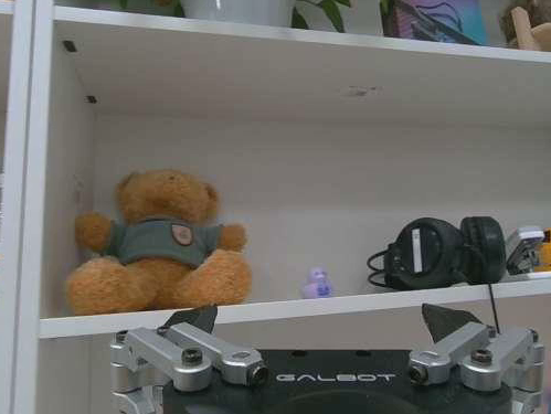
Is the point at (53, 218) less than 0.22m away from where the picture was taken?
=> no
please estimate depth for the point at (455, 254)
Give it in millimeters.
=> 545mm
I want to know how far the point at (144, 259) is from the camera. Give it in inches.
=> 22.1in
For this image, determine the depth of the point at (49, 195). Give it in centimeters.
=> 46.9cm
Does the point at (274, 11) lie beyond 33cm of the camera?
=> yes
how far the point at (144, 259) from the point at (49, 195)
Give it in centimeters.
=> 14.1cm
